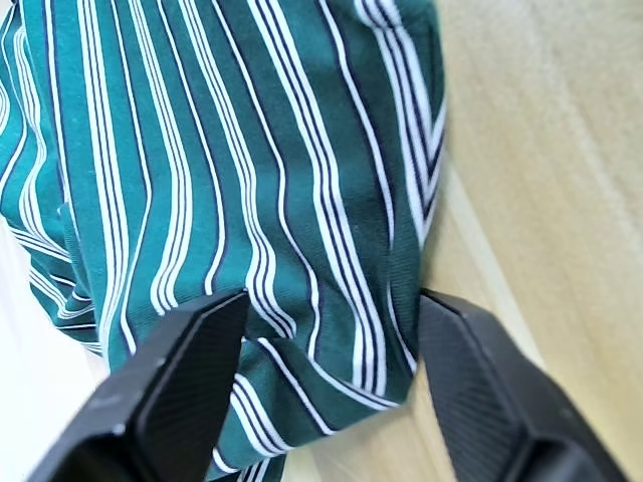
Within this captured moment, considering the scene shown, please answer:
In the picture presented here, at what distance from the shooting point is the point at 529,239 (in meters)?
0.09

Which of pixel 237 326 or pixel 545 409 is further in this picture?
pixel 237 326

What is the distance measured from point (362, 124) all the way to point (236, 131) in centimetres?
4.8

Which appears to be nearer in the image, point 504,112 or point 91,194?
point 504,112

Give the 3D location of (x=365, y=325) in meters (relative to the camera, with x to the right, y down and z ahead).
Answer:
(0.012, 0.019, 0.094)

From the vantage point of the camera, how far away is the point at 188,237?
0.12 m

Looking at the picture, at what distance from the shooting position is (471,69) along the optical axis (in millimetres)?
87

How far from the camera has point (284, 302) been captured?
100 millimetres

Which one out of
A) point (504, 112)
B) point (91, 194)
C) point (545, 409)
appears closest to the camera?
point (545, 409)

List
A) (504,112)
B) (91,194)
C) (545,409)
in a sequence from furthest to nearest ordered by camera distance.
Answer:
(91,194) → (504,112) → (545,409)

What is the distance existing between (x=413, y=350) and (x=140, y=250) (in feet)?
0.37

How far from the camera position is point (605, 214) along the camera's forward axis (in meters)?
0.08

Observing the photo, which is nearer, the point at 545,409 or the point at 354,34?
the point at 545,409

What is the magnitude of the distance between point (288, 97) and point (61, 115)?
0.12 metres

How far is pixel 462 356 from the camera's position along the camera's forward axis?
68 mm

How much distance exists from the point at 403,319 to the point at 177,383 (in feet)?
0.20

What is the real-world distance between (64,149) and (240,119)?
9.2cm

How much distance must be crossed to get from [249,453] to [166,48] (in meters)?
0.16

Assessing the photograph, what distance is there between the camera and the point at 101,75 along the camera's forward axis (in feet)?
0.44

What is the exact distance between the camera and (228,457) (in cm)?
10.6

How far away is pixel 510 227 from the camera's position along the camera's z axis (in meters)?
0.09

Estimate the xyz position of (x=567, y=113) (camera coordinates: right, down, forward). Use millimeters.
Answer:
(62, -39, 78)

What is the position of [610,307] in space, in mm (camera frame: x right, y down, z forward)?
(75, 11, 80)
